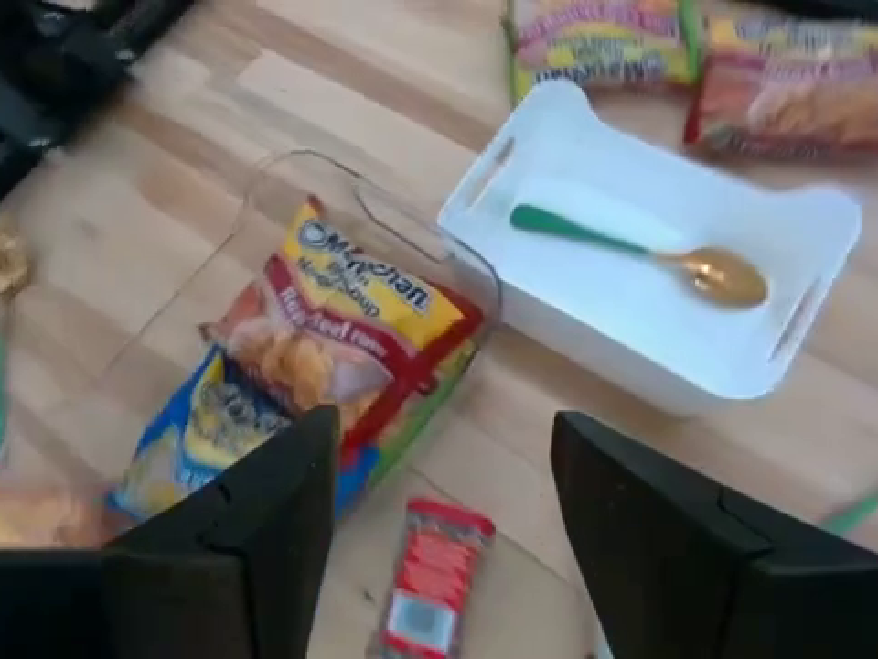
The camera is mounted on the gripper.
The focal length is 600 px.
How far are the fingers' ends from the spoon at column 728, row 280 in centimetres? Answer in JSON. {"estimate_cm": 33.6}
